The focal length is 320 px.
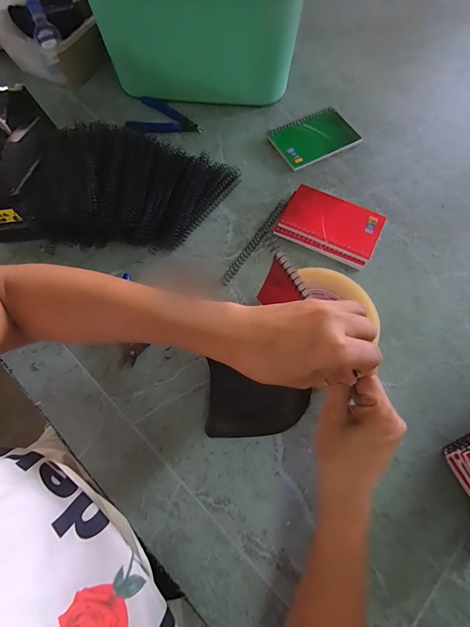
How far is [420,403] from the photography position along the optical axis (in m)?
0.365

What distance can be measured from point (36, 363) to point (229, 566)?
1.025 feet

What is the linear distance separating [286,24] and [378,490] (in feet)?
2.039

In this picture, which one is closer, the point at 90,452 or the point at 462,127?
the point at 90,452

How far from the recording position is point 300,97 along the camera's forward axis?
56.2 cm

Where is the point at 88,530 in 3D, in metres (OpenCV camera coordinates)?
(-0.102, 0.151, 0.222)

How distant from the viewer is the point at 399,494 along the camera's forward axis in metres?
0.333

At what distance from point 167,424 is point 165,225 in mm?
259

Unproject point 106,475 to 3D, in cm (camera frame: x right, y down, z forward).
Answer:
(-13.8, 17.4, 34.3)

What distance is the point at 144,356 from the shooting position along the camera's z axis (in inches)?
15.20

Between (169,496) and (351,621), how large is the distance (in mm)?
189

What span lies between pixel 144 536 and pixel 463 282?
1.601ft

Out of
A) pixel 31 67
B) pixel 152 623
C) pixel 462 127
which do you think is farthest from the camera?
pixel 31 67

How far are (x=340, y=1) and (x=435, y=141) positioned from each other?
0.435 m

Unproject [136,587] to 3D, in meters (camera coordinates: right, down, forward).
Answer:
(-0.065, 0.180, 0.209)

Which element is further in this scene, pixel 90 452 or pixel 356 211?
pixel 356 211

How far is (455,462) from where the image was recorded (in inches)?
12.61

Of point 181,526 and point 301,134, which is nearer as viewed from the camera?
point 181,526

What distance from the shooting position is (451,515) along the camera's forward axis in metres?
0.325

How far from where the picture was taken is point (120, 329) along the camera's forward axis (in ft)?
0.827

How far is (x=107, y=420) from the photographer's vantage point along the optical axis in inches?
14.32

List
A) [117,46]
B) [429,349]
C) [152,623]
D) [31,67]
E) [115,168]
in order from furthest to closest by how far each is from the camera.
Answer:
[31,67]
[117,46]
[115,168]
[429,349]
[152,623]

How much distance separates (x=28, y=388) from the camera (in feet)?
1.244
